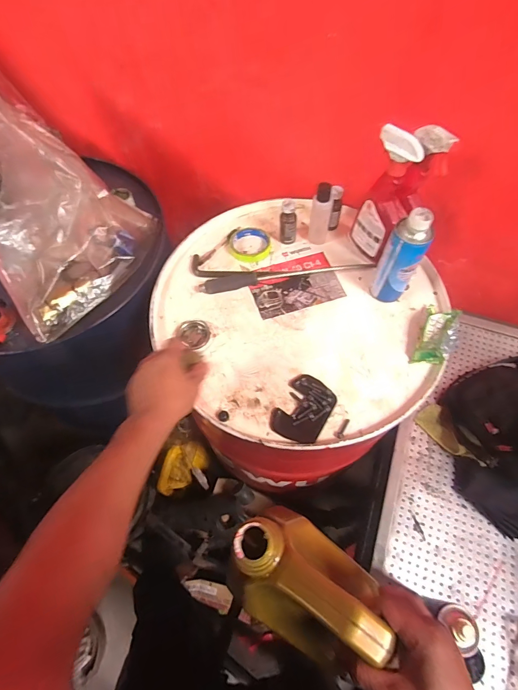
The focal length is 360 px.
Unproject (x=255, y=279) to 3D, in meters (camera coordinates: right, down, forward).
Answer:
(-0.005, -0.129, 0.723)

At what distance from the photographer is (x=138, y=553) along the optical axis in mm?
1194

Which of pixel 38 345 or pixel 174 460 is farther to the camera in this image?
pixel 174 460

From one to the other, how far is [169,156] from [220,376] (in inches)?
23.78

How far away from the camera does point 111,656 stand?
113.5cm

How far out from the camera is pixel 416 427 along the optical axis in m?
0.822

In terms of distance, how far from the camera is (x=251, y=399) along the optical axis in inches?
24.51

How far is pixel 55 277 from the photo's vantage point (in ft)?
2.364

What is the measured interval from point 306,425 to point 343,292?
28.5 cm

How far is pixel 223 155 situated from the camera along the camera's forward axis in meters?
0.875

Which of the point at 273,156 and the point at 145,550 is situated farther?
the point at 145,550

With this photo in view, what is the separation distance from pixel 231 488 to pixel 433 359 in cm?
77.6

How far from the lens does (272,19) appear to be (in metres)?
0.630

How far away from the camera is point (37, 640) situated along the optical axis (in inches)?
9.53

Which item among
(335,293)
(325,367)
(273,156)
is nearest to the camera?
(325,367)

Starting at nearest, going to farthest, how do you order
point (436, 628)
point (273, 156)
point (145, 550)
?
point (436, 628)
point (273, 156)
point (145, 550)

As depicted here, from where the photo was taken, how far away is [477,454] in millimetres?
808

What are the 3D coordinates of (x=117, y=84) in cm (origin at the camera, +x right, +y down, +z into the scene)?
(-30.3, -56.0, 81.2)

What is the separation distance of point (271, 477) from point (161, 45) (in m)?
0.980

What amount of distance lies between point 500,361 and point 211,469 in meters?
0.910

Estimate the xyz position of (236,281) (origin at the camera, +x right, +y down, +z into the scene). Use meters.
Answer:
(-0.043, -0.124, 0.723)

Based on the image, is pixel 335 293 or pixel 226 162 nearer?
pixel 335 293

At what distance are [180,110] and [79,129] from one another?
286 mm
